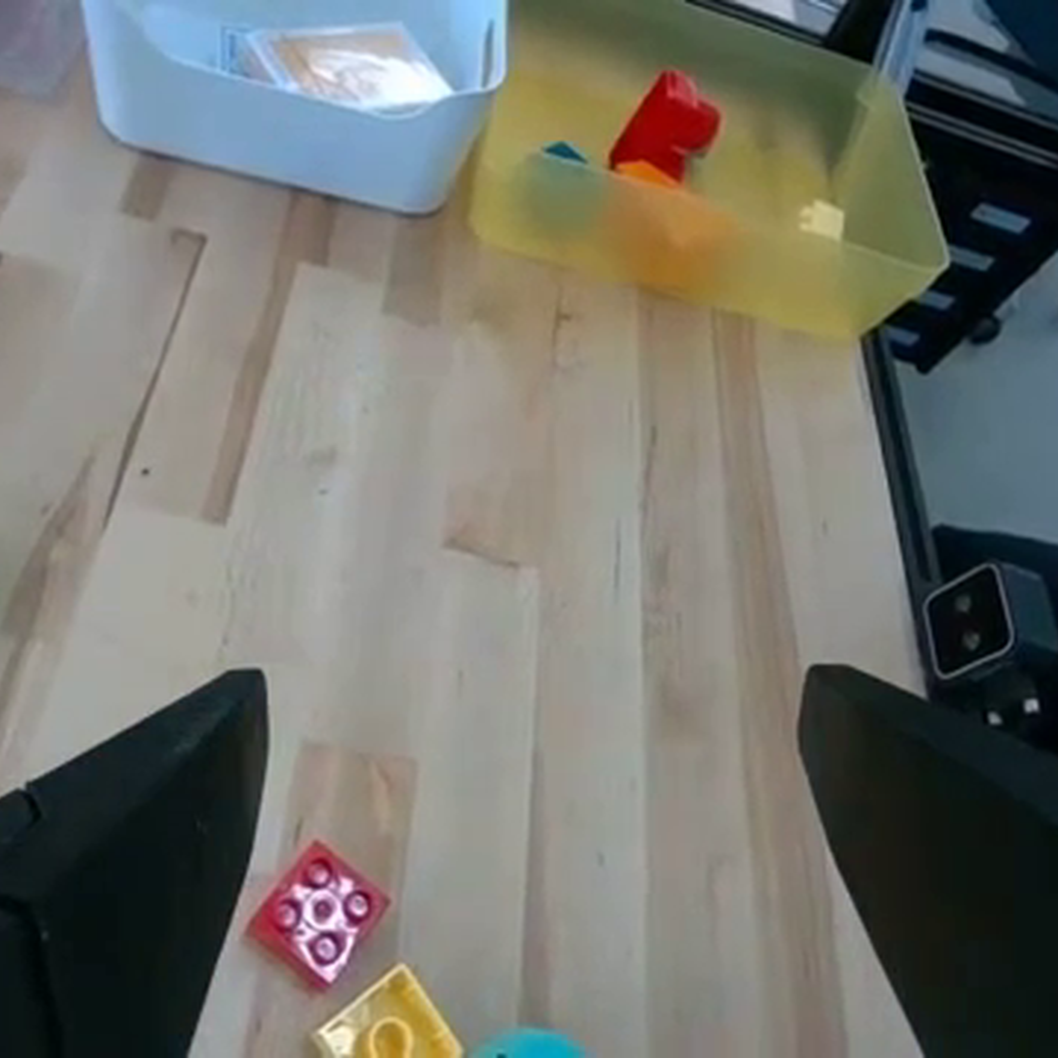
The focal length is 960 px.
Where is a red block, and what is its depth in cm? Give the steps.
Position in the image: (321, 909)
Edge pixels: (284, 959), (353, 872)
Size in the image = √((353 − 284)² + (959 − 872)²) = 111 px
True size ≈ 3.3 cm
Depth = focal length × true size ÷ size in the image = 960 × 3.3 ÷ 111 = 28.5 cm
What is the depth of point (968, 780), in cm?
7.7
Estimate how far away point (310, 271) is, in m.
0.458
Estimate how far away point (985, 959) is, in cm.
7.6
